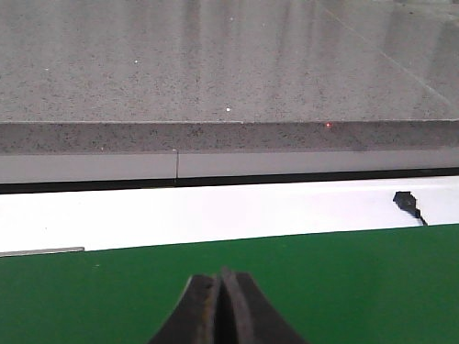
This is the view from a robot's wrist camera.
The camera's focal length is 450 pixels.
**Question:** Would the gripper have to move left or right to meet the green conveyor belt?
**Answer:** Right.

**Question:** How far forward of the tool tip is the green conveyor belt, along the tool axis?
**Answer:** Roughly 0.218 meters.

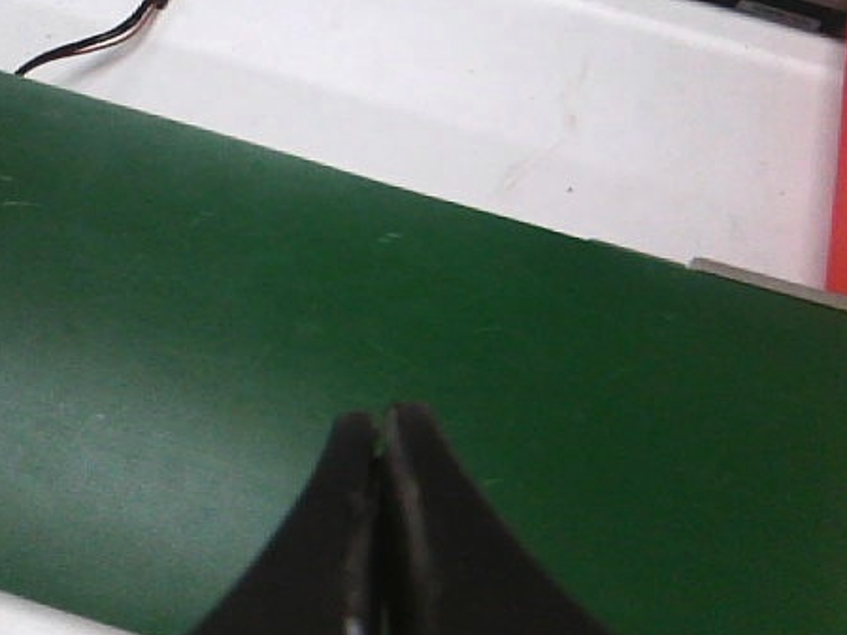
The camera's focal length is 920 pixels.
**Question:** Would the gripper have to move left or right to meet the green conveyor belt?
**Answer:** Left.

**Question:** How far forward of the tool tip is the green conveyor belt, along the tool axis?
**Answer:** Roughly 0.151 meters.

